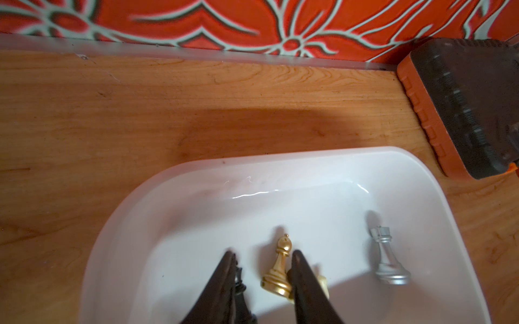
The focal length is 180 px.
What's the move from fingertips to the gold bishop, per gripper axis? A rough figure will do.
right 1 centimeter, then down 5 centimeters, then forward 3 centimeters
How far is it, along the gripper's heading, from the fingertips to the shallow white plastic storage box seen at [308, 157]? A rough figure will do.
5 centimeters
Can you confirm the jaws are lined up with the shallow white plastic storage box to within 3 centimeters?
no
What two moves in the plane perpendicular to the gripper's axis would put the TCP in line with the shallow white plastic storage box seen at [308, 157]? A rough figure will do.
right 3 centimeters, then up 3 centimeters
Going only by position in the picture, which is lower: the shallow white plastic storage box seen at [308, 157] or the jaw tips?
the jaw tips
